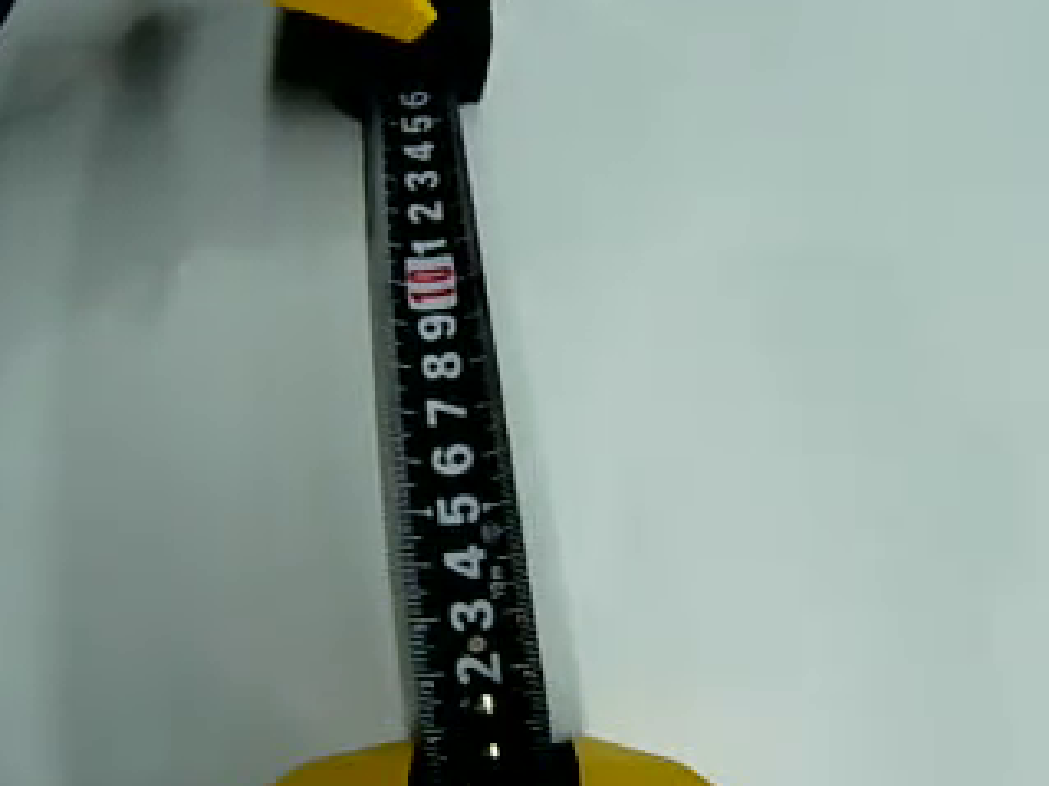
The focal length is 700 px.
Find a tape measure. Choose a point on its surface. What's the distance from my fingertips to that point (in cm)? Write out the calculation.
Where the fingertips would meet: at (515, 719), depth ≈ 12.5 cm
Tape measure: at (481, 728), depth ≈ 10.8 cm
Ahead = object depth − fingertip depth = 10.8 − 12.5 = -1.7 cm
Right of the fingertips ≈ -0.6 cm
Down from the fingertips ≈ -0.7 cm
Straight-line distance = √(ahead² + right² + down²) = √((-1.7)² + (-0.6)² + (-0.7)²) = 1.9 cm
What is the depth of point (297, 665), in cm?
13.4
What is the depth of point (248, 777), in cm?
12.6
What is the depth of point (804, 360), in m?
0.153
